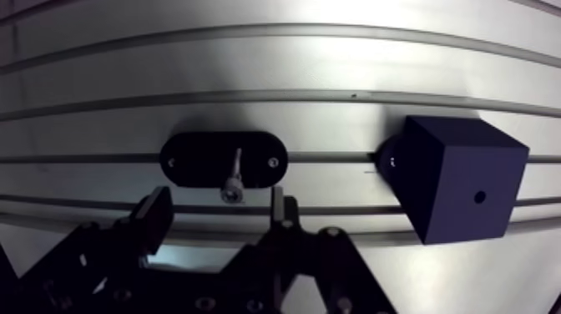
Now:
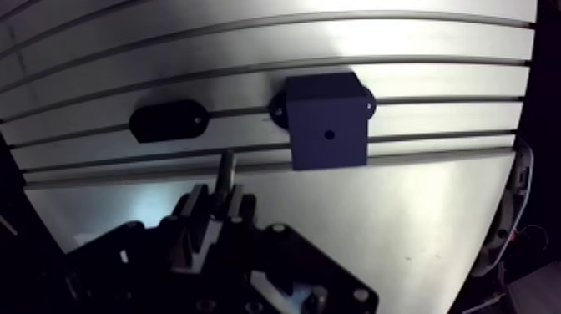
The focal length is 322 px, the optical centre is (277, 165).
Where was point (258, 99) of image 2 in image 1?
[364, 142]
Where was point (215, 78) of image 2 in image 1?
[307, 103]
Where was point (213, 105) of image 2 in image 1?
[297, 143]
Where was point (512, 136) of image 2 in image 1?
out of view
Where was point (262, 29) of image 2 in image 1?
[385, 44]
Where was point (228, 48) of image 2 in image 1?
[336, 62]
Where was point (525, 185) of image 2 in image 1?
out of view
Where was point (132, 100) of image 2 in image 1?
[171, 120]
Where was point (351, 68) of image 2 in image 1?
[478, 113]
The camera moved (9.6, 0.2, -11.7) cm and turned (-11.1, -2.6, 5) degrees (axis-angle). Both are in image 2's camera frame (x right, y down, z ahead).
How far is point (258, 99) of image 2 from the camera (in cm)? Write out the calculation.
Match in image 1: (364, 142)
Lens distortion: small
Corrected for the turn = (364, 142) rotated by (11.1, 2.6, -5) degrees = (378, 68)
Disparity in x = 378 − 258 = 120 px
Pixels from centre = 378 − 277 = 101 px
Depth = (focal length × move right − pixels from centre × move ahead) ÷ disparity = (322 × 9.6 − 101 × (-11.7)) ÷ 120 = (3091.2 − (-1181.7)) ÷ 120 = 4272.9 ÷ 120 = 35.6 cm
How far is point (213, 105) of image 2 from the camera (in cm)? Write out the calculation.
Match in image 1: (297, 143)
Lens distortion: small
Corrected for the turn = (297, 143) rotated by (11.1, 2.6, -5) degrees = (308, 76)
Disparity in x = 308 − 213 = 95 px
Pixels from centre = 308 − 277 = 31 px
Depth = (focal length × move right − pixels from centre × move ahead) ÷ disparity = (322 × 9.6 − 31 × (-11.7)) ÷ 95 = (3091.2 − (-362.7)) ÷ 95 = 3453.9 ÷ 95 = 36.4 cm
